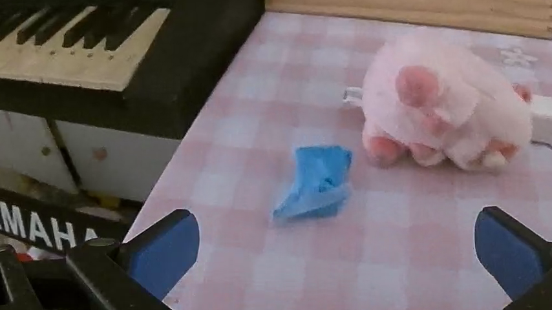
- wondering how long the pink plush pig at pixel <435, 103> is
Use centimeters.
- 10.1 cm
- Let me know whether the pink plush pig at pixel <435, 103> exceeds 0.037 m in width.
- Yes
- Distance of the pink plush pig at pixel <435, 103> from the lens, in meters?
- 0.257 m
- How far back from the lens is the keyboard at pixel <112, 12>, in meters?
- 0.432 m
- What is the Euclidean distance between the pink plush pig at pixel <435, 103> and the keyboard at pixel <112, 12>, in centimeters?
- 33.7 cm
